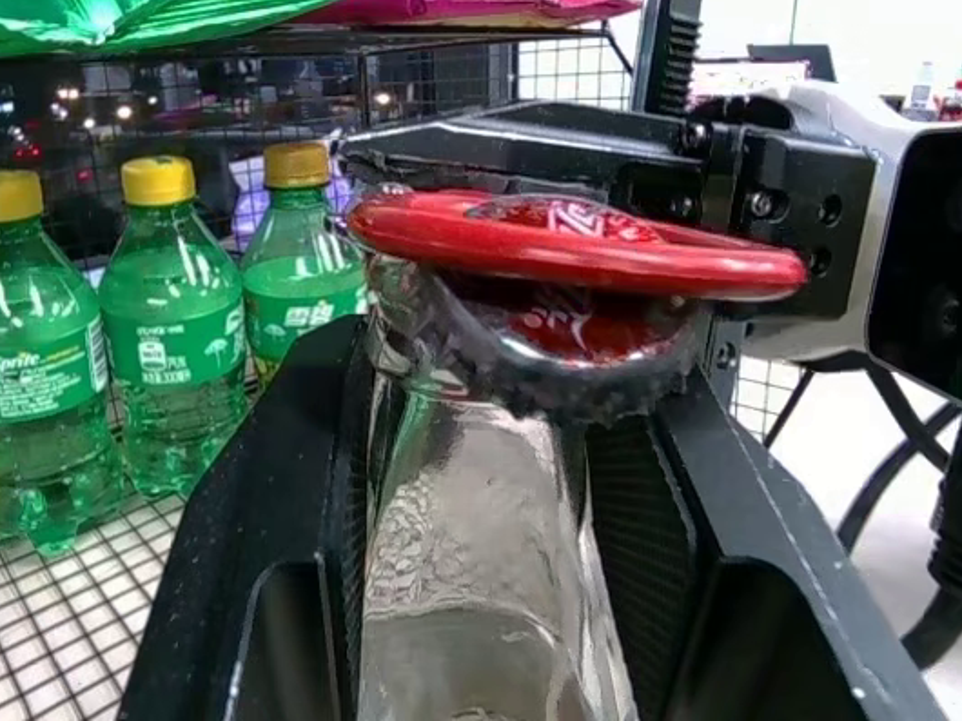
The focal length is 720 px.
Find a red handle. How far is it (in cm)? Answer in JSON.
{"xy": [547, 238], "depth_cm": 5.7}
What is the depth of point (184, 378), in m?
0.308
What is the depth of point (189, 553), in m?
0.061
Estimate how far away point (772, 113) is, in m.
0.140
